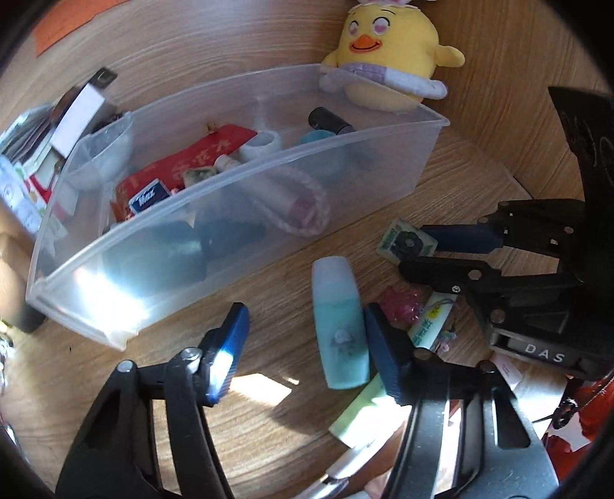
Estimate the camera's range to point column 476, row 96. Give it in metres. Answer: 0.219 m.
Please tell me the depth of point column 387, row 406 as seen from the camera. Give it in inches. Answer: 3.4 in.
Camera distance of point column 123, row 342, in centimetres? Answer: 10.5 cm.
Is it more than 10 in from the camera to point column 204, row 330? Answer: No.
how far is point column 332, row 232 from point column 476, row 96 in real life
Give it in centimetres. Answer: 31.0 cm.
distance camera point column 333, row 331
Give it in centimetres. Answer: 10.6 cm.
